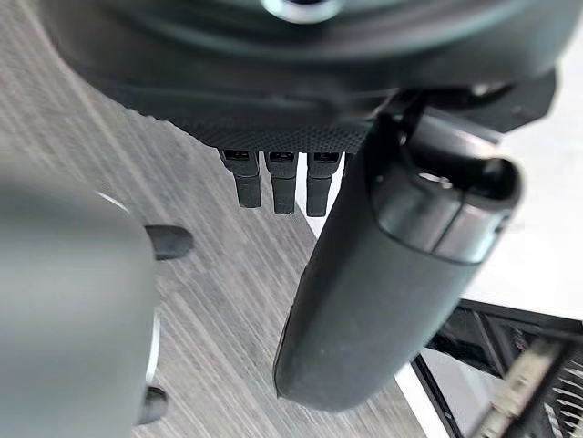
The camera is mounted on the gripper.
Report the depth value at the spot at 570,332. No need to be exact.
31 centimetres

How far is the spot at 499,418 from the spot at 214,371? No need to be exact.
51 centimetres

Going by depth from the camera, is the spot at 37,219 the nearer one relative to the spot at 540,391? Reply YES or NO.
YES

